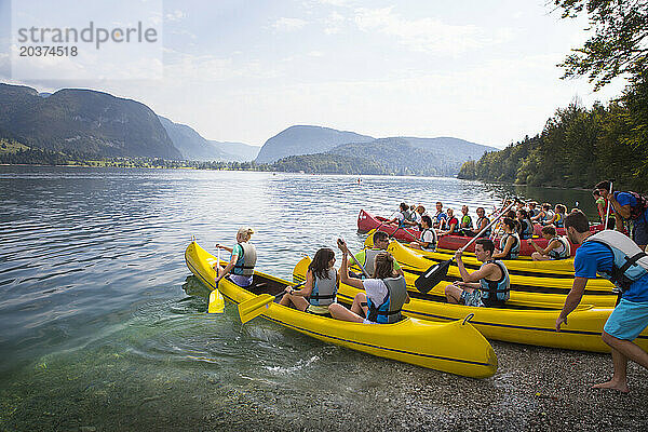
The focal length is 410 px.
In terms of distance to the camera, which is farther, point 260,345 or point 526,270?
point 526,270

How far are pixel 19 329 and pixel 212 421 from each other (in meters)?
4.96

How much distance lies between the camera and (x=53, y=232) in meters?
16.1

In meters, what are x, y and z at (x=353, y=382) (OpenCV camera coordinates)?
(0.37, 2.07, 5.09)

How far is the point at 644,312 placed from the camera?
3918 millimetres

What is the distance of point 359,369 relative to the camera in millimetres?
5422

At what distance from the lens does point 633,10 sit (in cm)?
1558

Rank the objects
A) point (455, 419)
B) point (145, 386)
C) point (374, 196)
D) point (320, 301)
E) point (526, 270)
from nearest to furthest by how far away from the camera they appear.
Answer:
point (455, 419)
point (145, 386)
point (320, 301)
point (526, 270)
point (374, 196)

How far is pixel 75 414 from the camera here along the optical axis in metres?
4.64

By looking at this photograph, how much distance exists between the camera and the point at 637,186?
99.0 feet

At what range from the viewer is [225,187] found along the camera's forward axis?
59.1 metres

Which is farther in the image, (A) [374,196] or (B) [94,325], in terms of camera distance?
(A) [374,196]

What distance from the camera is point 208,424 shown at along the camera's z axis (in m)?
4.34

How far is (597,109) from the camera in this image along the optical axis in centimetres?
5591

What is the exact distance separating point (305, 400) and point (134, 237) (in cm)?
1342

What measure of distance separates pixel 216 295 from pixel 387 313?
3538 mm

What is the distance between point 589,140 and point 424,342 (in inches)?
2243

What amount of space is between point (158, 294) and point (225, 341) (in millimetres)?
3375

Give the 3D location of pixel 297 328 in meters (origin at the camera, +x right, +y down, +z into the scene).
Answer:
(-0.41, 1.76, 6.40)

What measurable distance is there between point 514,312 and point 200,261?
6.90 metres

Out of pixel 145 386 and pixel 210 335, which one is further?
pixel 210 335

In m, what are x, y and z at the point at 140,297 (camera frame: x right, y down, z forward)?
(-4.02, 1.79, 8.99)

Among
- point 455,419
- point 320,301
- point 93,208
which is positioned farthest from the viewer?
point 93,208
